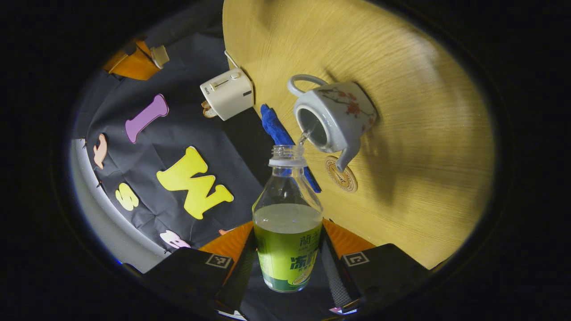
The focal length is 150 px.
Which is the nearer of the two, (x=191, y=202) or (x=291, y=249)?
(x=291, y=249)

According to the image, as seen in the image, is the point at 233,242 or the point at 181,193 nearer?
the point at 233,242

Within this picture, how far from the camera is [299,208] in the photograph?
0.096 meters

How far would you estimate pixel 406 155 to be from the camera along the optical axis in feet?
0.314

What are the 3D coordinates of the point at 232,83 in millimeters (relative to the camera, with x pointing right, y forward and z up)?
(-157, 340, 269)

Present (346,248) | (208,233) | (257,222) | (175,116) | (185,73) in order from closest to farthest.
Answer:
(346,248), (257,222), (185,73), (175,116), (208,233)

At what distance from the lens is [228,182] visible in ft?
1.915

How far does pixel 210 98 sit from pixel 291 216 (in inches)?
16.31

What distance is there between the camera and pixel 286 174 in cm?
10.4

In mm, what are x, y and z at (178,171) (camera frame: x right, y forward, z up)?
(-491, 512, -50)

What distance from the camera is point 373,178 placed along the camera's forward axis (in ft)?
0.544

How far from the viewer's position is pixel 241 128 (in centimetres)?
56.8

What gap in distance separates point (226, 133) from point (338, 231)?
577mm

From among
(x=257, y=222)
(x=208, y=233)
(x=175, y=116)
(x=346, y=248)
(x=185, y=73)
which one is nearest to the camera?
(x=346, y=248)

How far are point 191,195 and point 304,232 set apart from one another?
65.4 cm

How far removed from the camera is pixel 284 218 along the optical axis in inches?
3.66

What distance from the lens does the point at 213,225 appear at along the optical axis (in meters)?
0.606

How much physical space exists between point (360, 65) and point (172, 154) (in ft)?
2.330

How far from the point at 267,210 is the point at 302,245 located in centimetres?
4.1

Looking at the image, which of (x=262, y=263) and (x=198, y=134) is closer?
(x=262, y=263)

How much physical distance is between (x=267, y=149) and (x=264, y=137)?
59mm

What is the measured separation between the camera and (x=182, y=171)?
0.518 m

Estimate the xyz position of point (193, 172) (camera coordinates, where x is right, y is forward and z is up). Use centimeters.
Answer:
(-40.8, 53.4, -5.3)
